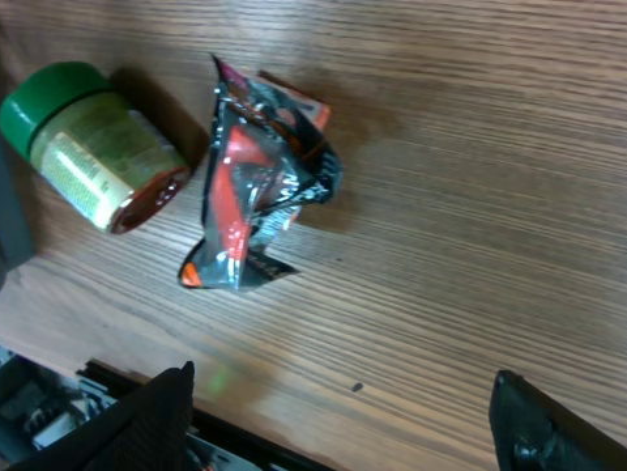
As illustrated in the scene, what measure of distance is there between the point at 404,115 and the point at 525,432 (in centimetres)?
16.4

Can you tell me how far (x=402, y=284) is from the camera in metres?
0.26

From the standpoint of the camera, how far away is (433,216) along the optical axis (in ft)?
0.74

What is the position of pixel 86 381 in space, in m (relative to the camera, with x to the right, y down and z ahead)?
(-0.251, 0.162, 0.484)

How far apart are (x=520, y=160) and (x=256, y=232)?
0.14 metres

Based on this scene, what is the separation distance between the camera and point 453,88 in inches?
7.55

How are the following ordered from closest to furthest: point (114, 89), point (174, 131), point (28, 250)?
point (114, 89)
point (174, 131)
point (28, 250)

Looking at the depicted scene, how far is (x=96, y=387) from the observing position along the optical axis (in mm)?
479

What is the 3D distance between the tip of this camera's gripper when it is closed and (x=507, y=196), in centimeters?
15.2

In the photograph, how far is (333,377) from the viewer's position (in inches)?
12.88

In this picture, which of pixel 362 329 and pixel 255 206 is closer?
pixel 255 206

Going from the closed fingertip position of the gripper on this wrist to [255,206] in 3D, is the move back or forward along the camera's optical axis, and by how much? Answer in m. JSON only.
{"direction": "forward", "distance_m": 0.107}

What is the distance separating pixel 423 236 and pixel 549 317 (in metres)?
0.08

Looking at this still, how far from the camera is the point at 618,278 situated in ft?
0.65

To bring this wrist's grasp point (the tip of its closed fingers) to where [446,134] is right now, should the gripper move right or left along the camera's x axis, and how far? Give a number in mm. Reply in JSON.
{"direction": "right", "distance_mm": 59}

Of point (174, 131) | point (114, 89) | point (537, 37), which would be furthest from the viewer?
point (174, 131)

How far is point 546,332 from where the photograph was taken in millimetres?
230

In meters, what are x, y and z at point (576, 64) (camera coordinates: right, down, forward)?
(0.108, -0.070, 0.166)

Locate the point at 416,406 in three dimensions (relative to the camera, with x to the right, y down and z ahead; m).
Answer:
(0.075, 0.124, 0.304)

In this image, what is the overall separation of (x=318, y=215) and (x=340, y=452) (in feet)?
0.77

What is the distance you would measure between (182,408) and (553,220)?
0.19 meters

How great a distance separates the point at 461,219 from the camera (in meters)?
0.22

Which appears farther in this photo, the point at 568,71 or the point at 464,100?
the point at 464,100

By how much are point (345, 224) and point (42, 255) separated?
0.33 m

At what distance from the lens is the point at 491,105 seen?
188 mm

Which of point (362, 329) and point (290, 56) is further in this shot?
point (362, 329)

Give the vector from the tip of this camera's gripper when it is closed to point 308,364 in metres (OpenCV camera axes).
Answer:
(-0.009, 0.066, 0.238)
